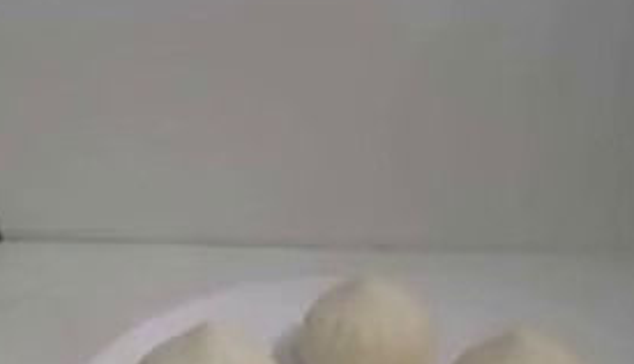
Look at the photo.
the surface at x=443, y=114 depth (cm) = 62.9
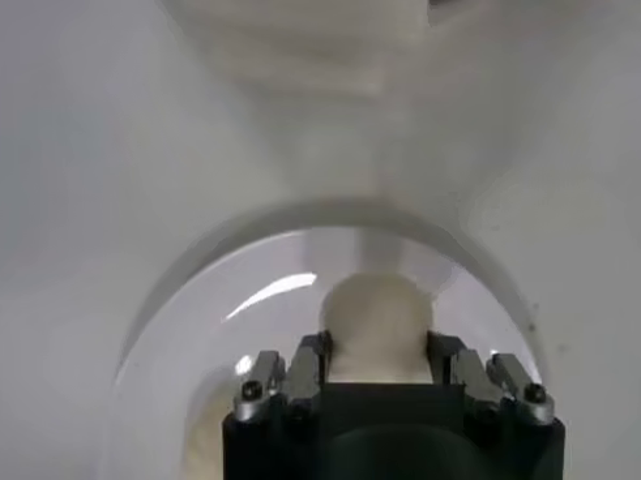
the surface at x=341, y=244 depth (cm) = 34.4
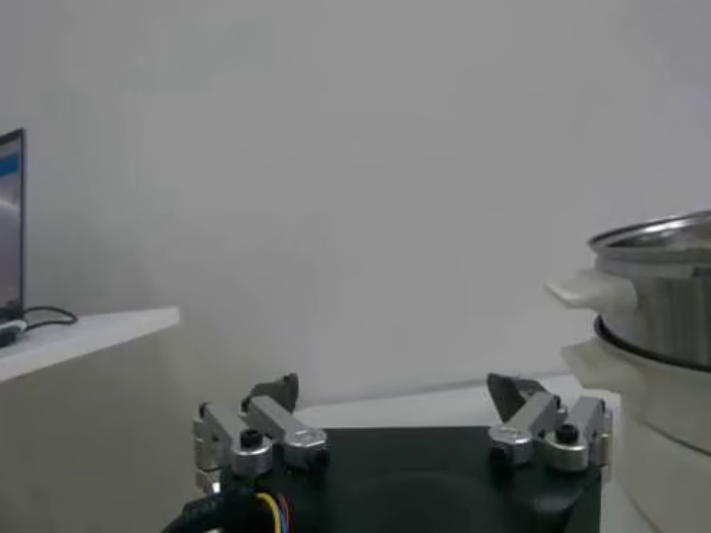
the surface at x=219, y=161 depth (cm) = 73.9
